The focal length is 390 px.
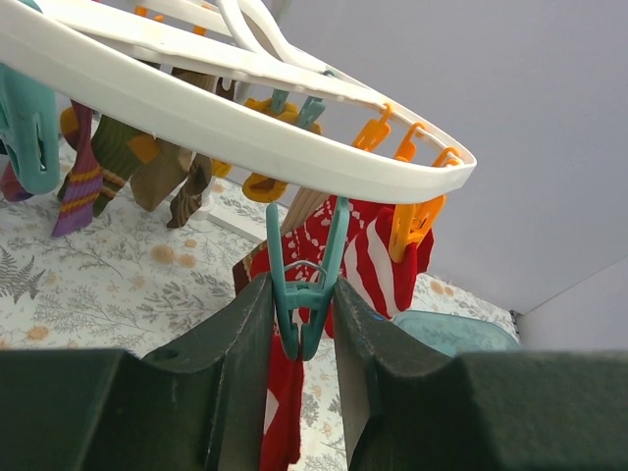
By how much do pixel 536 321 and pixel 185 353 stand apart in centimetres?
113.3

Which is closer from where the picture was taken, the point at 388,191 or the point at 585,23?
the point at 388,191

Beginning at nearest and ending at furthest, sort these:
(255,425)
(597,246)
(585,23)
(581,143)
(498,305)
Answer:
(255,425) → (585,23) → (581,143) → (597,246) → (498,305)

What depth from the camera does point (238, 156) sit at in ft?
0.40

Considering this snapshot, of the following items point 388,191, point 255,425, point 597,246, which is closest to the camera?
point 255,425

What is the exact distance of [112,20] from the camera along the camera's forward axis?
0.488 feet

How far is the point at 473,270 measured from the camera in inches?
37.59

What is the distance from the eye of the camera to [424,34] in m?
0.62

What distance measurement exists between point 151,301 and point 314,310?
0.51 m

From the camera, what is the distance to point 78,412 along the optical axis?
0.104ft

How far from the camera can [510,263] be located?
3.036 feet

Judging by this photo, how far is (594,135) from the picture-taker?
0.69 m

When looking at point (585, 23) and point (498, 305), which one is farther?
point (498, 305)

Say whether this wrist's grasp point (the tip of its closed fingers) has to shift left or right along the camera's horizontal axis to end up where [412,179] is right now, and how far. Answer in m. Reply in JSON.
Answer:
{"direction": "right", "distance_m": 0.045}

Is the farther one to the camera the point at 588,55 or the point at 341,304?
the point at 588,55

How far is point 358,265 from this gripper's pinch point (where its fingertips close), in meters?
0.15

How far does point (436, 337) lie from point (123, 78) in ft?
2.74

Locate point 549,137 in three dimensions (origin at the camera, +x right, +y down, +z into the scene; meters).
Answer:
(0.449, -0.186, 0.701)

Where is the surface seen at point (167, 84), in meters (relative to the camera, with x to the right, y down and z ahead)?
(-0.038, -0.043, 0.106)

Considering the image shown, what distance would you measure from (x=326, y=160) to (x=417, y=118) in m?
0.24

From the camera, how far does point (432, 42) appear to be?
62.2 cm

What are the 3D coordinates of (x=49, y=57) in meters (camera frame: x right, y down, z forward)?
(-0.072, -0.051, 0.107)

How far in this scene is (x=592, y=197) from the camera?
0.77m

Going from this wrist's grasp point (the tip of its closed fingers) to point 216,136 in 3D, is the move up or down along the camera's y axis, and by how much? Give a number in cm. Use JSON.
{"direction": "up", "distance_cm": 4.9}

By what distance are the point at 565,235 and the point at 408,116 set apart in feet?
2.31

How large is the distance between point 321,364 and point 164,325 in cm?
26.7

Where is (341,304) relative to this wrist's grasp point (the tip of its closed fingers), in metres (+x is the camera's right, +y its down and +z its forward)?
(0.012, 0.001, -0.038)
